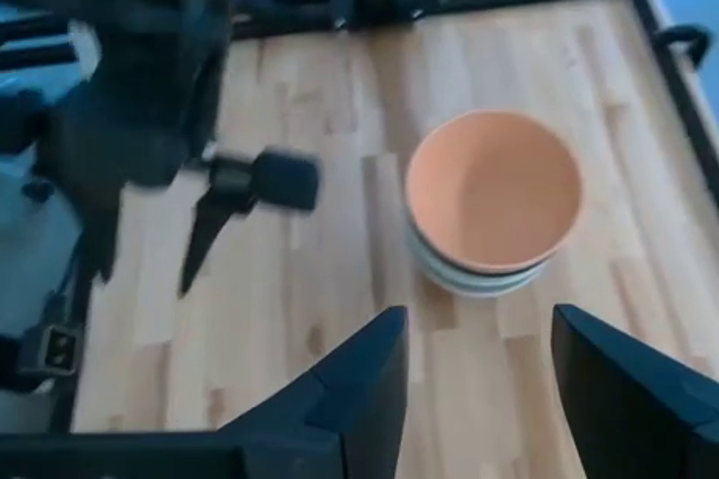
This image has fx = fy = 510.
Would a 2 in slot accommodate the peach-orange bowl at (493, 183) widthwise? No.
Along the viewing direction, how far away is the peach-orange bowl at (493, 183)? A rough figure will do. Approx. 19 in.
